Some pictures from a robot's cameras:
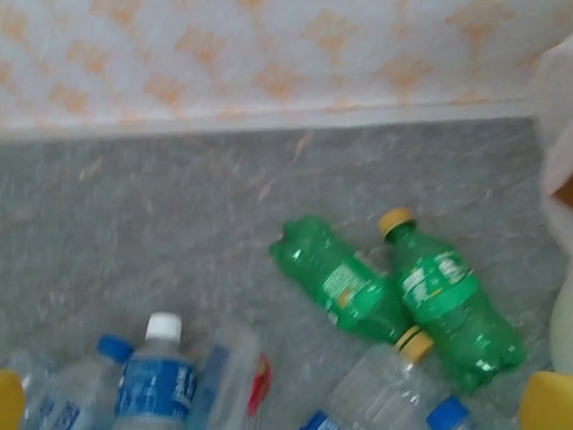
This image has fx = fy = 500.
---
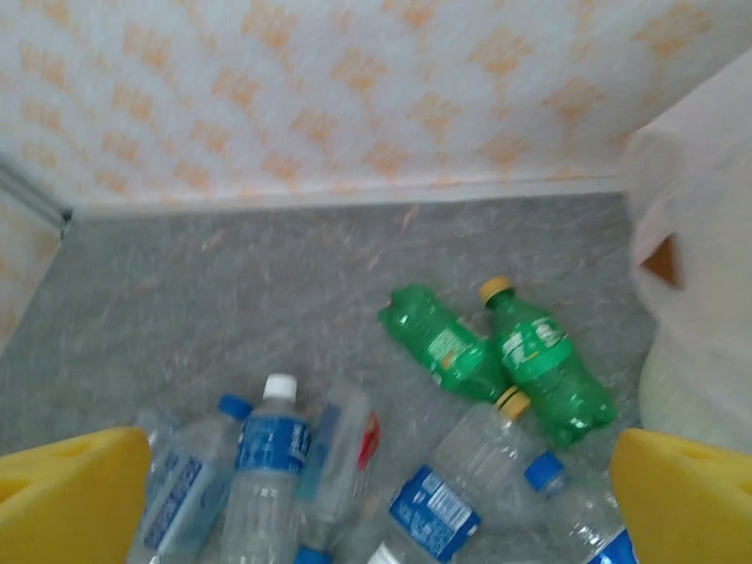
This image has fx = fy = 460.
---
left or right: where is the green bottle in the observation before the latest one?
Right.
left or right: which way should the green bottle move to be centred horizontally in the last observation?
Left.
